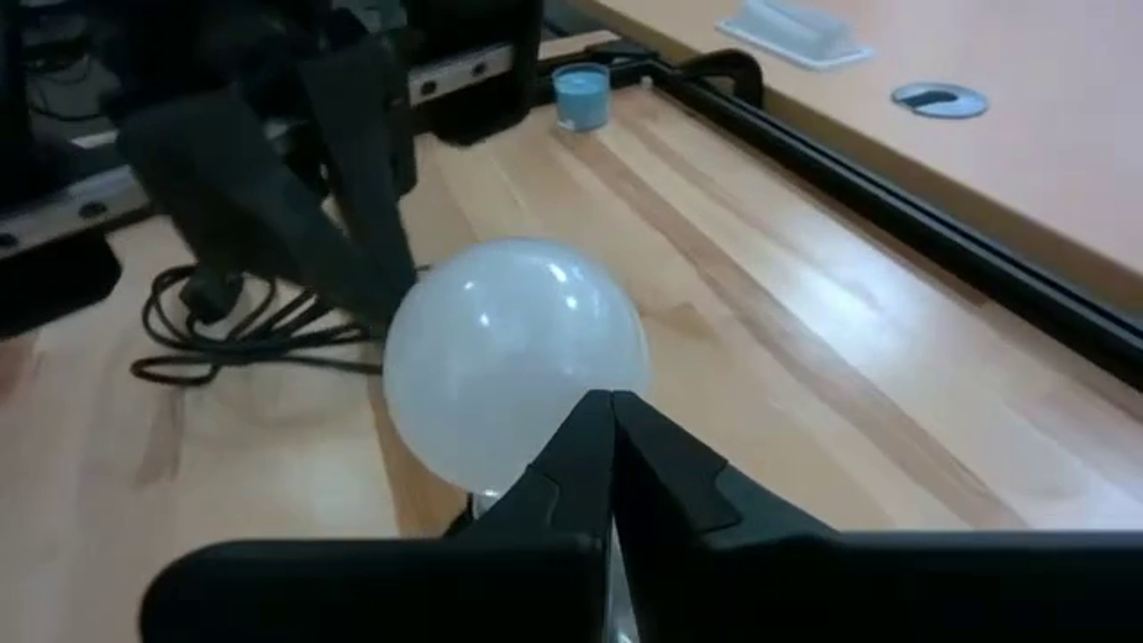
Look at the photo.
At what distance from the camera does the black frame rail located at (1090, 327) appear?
29 cm.
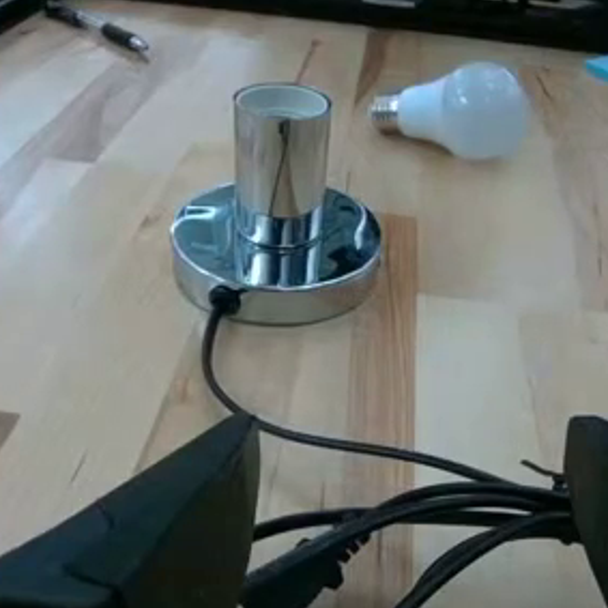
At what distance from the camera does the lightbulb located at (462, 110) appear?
41 cm.
